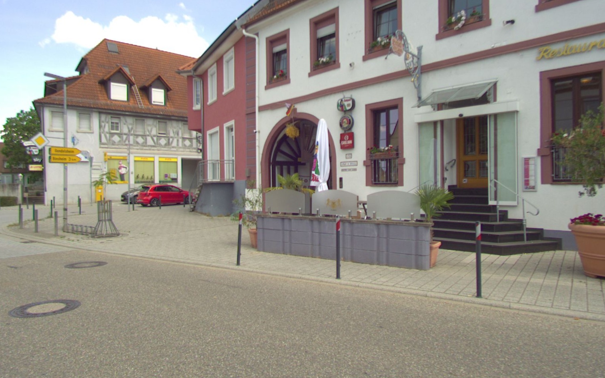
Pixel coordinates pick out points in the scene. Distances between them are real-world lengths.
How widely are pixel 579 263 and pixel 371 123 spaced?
21.5 ft

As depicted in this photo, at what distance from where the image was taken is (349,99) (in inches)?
494

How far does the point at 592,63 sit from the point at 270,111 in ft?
32.2

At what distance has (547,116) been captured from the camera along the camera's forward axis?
9.20 m

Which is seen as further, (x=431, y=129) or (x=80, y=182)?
(x=80, y=182)

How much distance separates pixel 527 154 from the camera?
31.0ft

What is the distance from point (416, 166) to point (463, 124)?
1739 millimetres

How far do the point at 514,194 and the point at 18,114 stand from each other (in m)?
81.9

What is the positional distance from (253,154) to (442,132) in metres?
7.67

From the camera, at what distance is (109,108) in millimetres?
31228

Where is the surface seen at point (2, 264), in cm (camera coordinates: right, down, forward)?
(-583, 142, 744)

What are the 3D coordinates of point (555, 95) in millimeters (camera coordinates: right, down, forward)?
(5661, -2043, 9256)

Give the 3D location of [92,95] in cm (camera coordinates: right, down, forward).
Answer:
(-1713, -742, 3139)

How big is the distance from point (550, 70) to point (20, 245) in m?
13.7

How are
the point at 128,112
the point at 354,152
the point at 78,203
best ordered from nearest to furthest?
the point at 354,152 → the point at 78,203 → the point at 128,112

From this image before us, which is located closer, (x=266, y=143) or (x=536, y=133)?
(x=536, y=133)

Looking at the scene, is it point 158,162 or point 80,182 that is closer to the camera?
point 80,182

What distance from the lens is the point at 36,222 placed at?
51.3 ft

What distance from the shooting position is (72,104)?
96.2ft

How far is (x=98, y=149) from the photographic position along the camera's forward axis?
30.7m

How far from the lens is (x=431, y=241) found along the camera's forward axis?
717 cm

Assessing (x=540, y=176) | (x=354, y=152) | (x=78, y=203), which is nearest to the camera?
(x=540, y=176)

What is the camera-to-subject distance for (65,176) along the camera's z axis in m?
29.2
